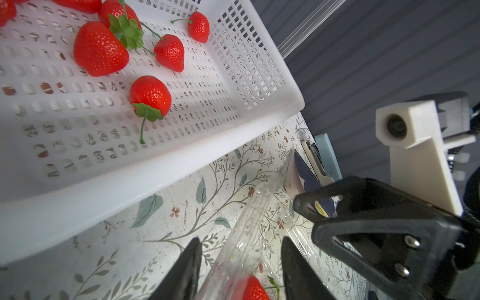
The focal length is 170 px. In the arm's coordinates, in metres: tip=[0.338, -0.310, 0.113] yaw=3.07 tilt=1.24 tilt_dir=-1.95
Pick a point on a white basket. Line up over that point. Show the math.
White basket: pixel (79, 169)
Going straight down, the gripper lands at: (169, 260)
Error right in the image ≈ -0.090 m
Error up in the image ≈ 0.053 m
Image right, in the arm's axes = (cos(yaw), sin(yaw)) = (cos(3.07), sin(3.07)) = (-0.997, 0.072)
Image up, in the arm's axes = (-sin(yaw), cos(yaw)) = (-0.072, -0.997)
Move = error right · image right + error up · image up = -0.090 · (-0.997, 0.072) + 0.053 · (-0.072, -0.997) = (0.086, -0.059) m
New position = tip + move = (0.338, -0.310) + (0.086, -0.059) = (0.424, -0.369) m
Length of the move = √(0.086² + (-0.059)²) = 0.104 m
Lined up already (within 0.02 m)? 0.104 ≥ 0.02, so no
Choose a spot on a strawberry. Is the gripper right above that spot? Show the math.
Strawberry: pixel (100, 54)
Going straight down, the gripper lands at: (169, 260)
Error right in the image ≈ -0.115 m
Error up in the image ≈ 0.132 m
Image right, in the arm's axes = (cos(yaw), sin(yaw)) = (cos(3.07), sin(3.07)) = (-0.997, 0.072)
Image up, in the arm's axes = (-sin(yaw), cos(yaw)) = (-0.072, -0.997)
Move = error right · image right + error up · image up = -0.115 · (-0.997, 0.072) + 0.132 · (-0.072, -0.997) = (0.105, -0.140) m
New position = tip + move = (0.338, -0.310) + (0.105, -0.140) = (0.443, -0.450) m
Length of the move = √(0.105² + (-0.140)²) = 0.175 m
Lined up (within 0.02 m)? 0.175 ≥ 0.02, so no
